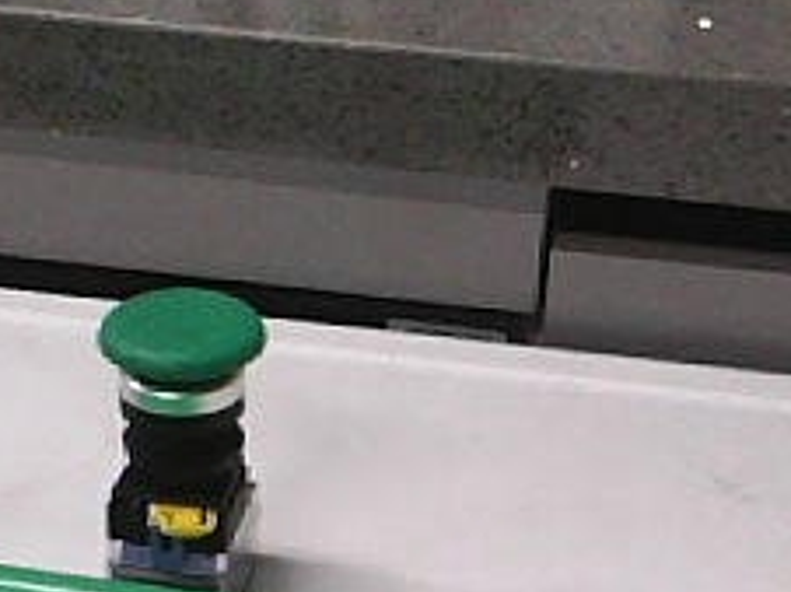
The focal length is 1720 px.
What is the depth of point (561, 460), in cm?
49.3
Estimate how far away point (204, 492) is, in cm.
39.9
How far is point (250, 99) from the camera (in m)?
0.52
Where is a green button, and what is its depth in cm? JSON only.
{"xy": [176, 338], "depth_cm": 39.0}
